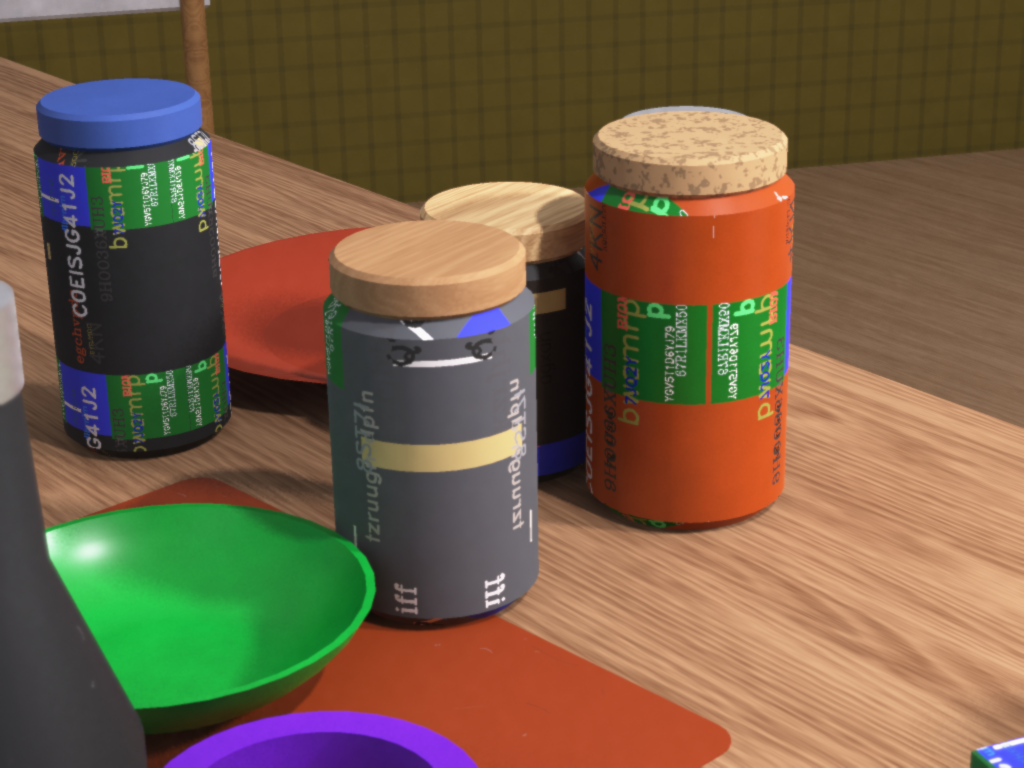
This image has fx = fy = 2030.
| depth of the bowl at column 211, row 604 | 0.729 metres. |
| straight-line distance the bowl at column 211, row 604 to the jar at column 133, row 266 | 0.167 metres. |
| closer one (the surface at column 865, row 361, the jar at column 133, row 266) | The jar at column 133, row 266. |
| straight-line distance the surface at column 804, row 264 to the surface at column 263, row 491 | 2.807 metres. |
